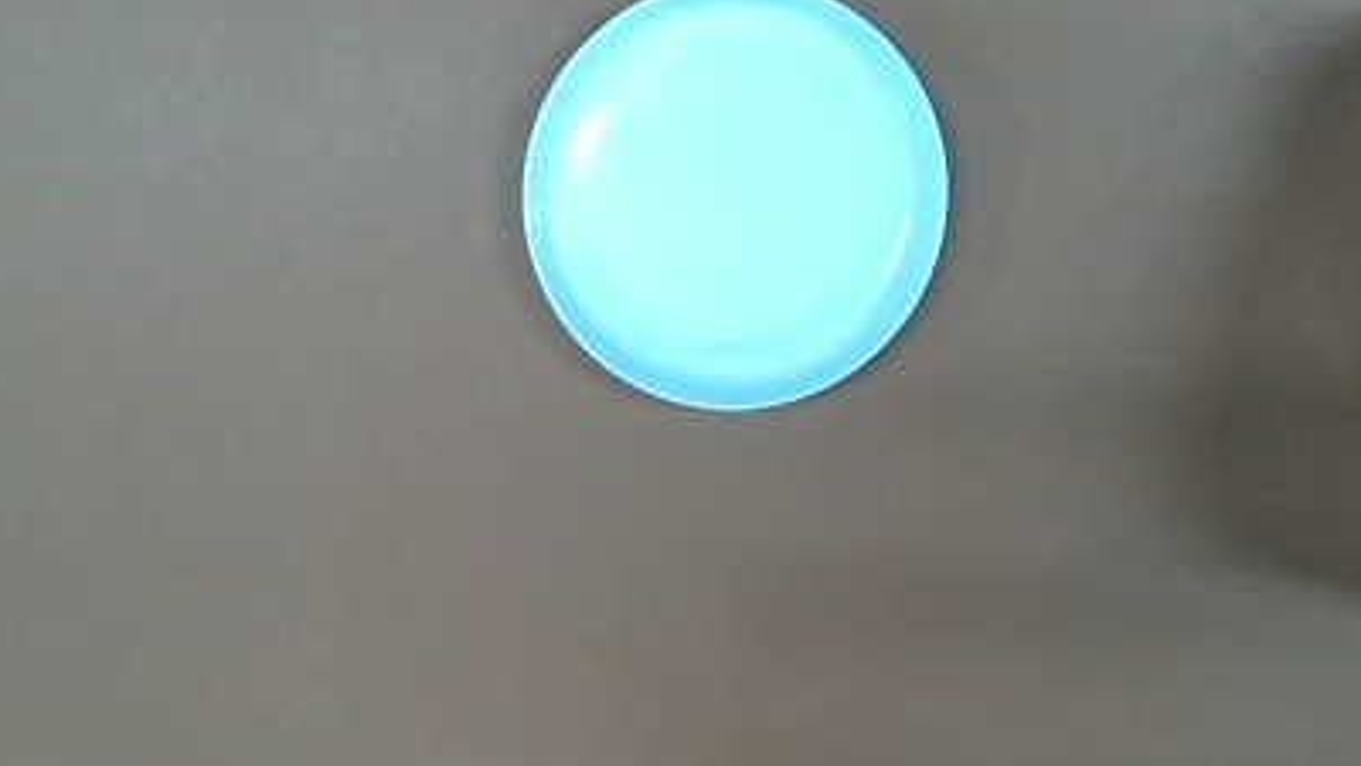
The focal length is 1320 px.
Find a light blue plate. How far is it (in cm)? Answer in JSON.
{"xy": [736, 151], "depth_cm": 58.3}
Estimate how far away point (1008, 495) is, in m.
0.62
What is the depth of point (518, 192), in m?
0.60
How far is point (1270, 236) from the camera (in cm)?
58.9
